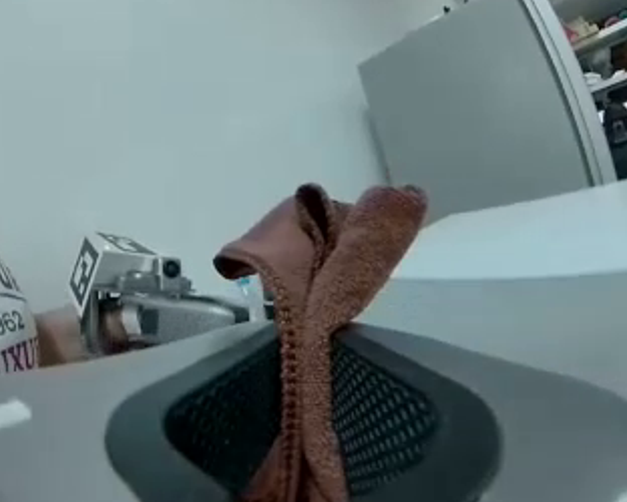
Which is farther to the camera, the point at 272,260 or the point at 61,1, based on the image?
the point at 61,1

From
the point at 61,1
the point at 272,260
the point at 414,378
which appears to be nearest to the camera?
the point at 414,378

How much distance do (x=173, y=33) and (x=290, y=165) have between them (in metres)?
0.510

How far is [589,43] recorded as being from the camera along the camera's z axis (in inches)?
65.21

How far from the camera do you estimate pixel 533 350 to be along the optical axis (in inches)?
7.77

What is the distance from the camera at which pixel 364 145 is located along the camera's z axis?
97.7cm

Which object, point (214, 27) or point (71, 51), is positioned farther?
point (214, 27)

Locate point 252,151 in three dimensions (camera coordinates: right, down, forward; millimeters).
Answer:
(-167, -262, 776)

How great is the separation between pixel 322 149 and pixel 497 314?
30.47 inches

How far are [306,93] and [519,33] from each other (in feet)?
2.069

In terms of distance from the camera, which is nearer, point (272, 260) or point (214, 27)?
point (272, 260)

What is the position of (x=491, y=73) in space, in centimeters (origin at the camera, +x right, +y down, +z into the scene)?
(43.0, -40.1, 57.2)

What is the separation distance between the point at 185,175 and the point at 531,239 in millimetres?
698

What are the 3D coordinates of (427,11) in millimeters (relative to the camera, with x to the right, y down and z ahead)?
(550, -1105, 1084)

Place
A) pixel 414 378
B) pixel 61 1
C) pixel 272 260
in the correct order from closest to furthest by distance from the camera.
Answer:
pixel 414 378, pixel 272 260, pixel 61 1

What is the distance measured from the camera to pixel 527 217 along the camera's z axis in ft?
1.156

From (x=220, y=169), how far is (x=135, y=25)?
18.74 inches

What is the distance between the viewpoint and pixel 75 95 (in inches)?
21.50

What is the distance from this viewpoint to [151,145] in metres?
0.647

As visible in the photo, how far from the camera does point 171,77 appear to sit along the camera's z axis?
2.168 feet

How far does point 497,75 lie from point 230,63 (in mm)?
722

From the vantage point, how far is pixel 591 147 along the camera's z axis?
0.477m

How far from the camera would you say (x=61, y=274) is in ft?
1.821
